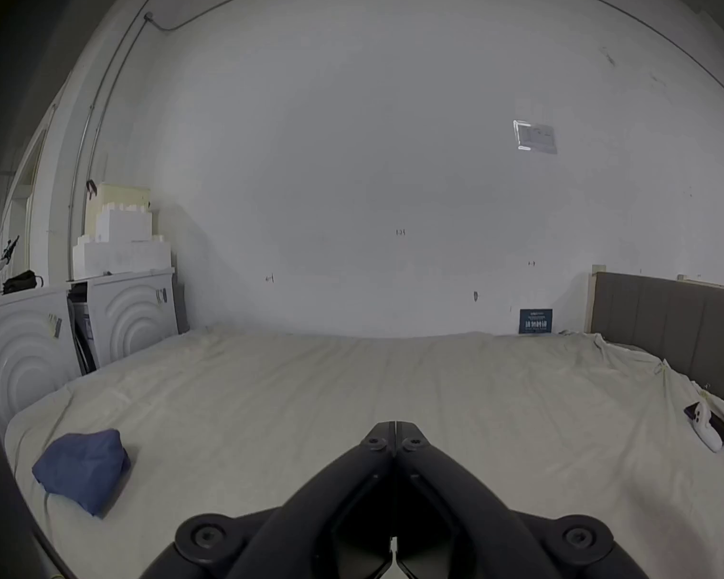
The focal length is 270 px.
1. I want to know how far the spot at 332,393 is from the camera.
Around 63.1 cm
2. Judge whether the spot at 223,221 lies more than 200 cm away from the camera. Reply YES or NO.
NO
3. Is the spot at 178,249 more than 73 cm from where the picture was taken? Reply YES or NO.
YES
4. Tell me how far into the scene the spot at 423,165 sits, measured from the camera.
Around 111.2 cm
